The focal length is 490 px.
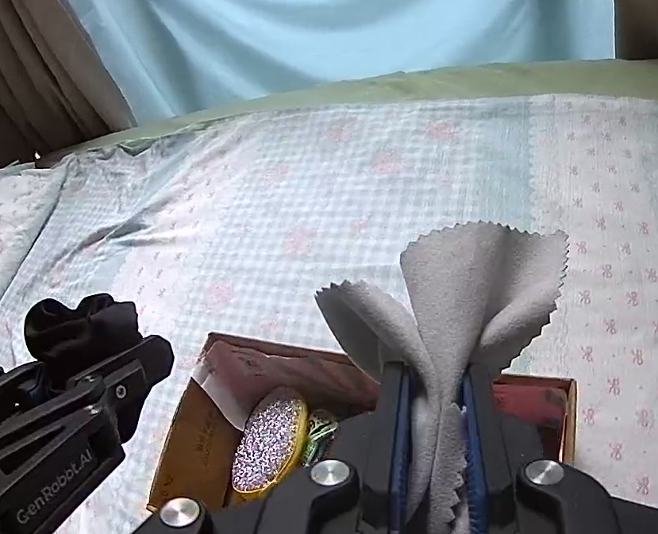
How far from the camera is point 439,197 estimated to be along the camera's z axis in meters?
0.580

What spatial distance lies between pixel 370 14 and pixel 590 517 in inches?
41.26

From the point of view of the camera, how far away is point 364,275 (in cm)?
55.0

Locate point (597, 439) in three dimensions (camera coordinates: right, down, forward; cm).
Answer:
(22.0, 15.1, 35.0)

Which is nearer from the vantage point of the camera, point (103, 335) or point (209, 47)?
point (103, 335)

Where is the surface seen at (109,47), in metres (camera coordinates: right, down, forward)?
(-0.633, -0.583, 1.153)

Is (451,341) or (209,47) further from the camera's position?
(209,47)

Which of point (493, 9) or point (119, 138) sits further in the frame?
point (119, 138)

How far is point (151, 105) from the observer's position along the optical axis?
132.0 centimetres

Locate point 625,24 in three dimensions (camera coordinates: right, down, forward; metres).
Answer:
(0.467, -0.405, 0.621)

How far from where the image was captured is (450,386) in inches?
4.18

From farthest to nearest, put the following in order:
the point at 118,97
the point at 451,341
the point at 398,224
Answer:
the point at 118,97 > the point at 398,224 > the point at 451,341

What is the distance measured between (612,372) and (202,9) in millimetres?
1121

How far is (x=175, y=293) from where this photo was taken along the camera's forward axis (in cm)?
65.5

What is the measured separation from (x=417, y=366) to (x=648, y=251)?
0.440 m

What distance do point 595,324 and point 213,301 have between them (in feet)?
1.480

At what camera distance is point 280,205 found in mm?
681

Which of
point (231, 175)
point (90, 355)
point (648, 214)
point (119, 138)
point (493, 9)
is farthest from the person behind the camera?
point (119, 138)

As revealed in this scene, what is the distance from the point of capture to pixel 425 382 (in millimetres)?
110

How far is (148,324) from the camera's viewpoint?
2.093ft

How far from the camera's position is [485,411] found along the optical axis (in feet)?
0.298

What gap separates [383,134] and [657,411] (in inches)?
20.34

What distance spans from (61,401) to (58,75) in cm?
120.0
